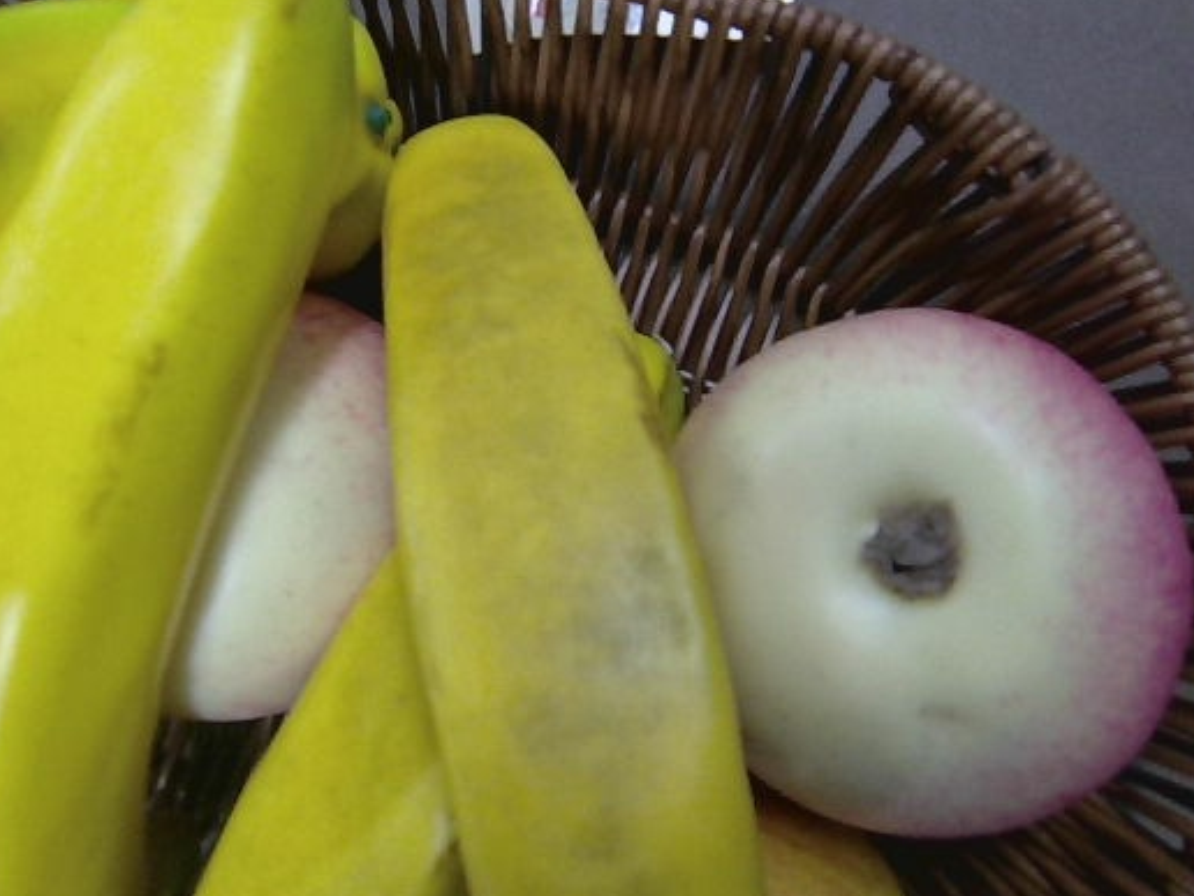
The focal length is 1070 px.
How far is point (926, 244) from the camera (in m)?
0.196
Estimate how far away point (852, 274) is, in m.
0.210
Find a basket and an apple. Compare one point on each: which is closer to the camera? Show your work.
Basket: at (783, 172), depth ≈ 20.6 cm
Apple: at (935, 519), depth ≈ 14.1 cm
Compare the depths: 14.1 < 20.6
Answer: apple
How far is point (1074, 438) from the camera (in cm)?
14.1
